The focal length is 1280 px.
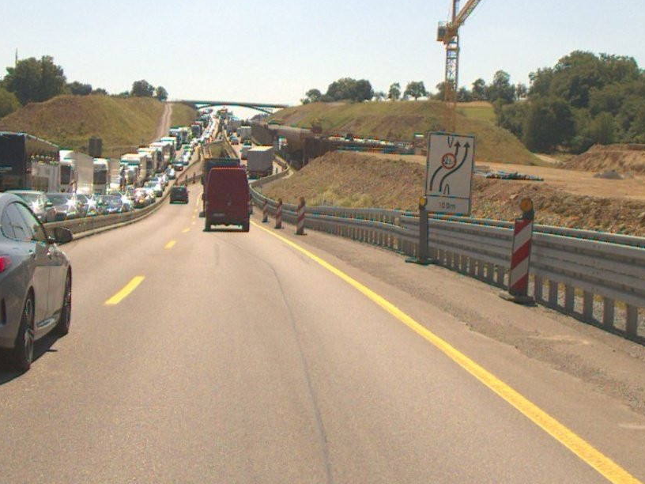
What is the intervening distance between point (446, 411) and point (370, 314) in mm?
6960

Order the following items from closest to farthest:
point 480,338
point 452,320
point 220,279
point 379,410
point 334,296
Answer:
point 379,410 < point 480,338 < point 452,320 < point 334,296 < point 220,279

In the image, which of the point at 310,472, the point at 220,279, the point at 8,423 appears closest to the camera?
the point at 310,472

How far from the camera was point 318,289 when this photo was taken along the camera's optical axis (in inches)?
774

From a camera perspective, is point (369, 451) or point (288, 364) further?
point (288, 364)

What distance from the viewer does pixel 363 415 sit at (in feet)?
28.4

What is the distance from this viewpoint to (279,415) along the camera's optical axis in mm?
8553

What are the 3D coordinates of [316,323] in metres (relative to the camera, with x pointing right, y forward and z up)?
(-0.07, 14.55, -0.88)

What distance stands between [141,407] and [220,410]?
21.2 inches

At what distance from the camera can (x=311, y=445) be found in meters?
7.61

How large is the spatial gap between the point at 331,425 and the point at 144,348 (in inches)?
164

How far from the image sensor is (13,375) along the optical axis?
943 cm

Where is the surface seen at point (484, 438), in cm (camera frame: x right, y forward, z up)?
(100, 802, -116)

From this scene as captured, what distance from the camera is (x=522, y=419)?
8.71 m

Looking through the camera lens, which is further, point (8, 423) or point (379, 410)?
point (379, 410)

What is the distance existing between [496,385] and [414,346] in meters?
2.55

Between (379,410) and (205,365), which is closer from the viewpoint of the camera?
(379,410)

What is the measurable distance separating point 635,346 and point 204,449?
23.8 feet

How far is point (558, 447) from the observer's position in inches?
310

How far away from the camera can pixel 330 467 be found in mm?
7050

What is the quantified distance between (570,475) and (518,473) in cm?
28

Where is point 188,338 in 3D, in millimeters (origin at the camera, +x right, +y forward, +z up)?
(-1353, 12890, -925)

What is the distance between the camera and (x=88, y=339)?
1261cm
